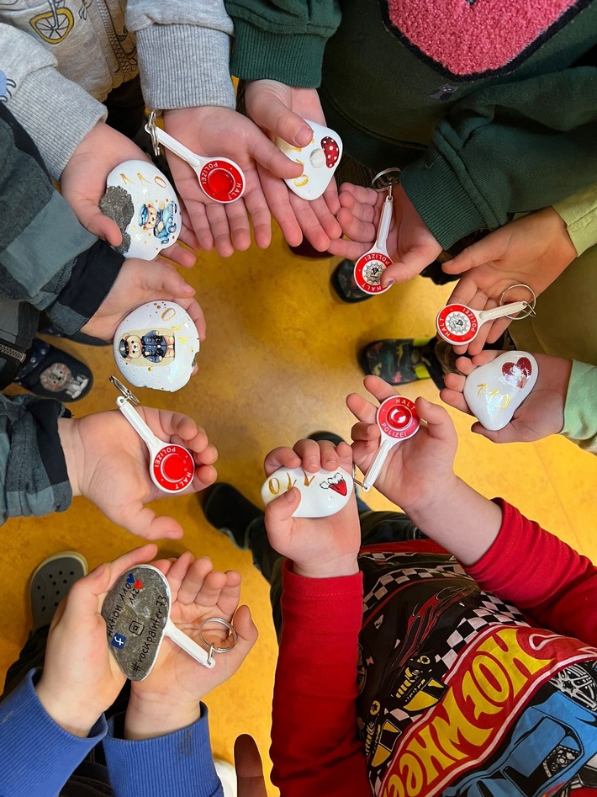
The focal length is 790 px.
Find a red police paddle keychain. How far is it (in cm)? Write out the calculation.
Position in the image: (161, 452)
Endpoints: (110, 376), (185, 488)
Size in the image = sqrt((185 - 110)^2 + (488 - 376)^2) = 135 px
Actual size ≈ 9.8 cm
Distance from the camera = focal length * actual size / size in the image = 790 * 9.8 / 135 = 57.3 cm
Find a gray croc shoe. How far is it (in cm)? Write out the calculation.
Position in the image: (54, 584)
Endpoints: (32, 629), (74, 550)
Size in the image = sqrt((74 - 32)^2 + (629 - 550)^2) = 89 px
Actual size ≈ 8.0 cm
Distance from the camera = focal length * actual size / size in the image = 790 * 8.0 / 89 = 71.0 cm
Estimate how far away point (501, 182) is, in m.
0.555
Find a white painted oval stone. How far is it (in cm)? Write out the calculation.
Position in the image: (142, 209)
Endpoints: (127, 161), (155, 255)
Size in the image = sqrt((155 - 127)^2 + (255 - 161)^2) = 98 px
Actual size ≈ 7.0 cm
Distance from the camera = focal length * actual size / size in the image = 790 * 7.0 / 98 = 56.4 cm
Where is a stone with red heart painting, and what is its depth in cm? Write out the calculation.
Position in the image: (311, 490)
Endpoints: (262, 486), (351, 493)
Size in the image = sqrt((351 - 262)^2 + (493 - 486)^2) = 89 px
Actual size ≈ 6.5 cm
Distance from the camera = focal length * actual size / size in the image = 790 * 6.5 / 89 = 57.7 cm
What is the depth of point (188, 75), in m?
0.539
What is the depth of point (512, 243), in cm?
59.9
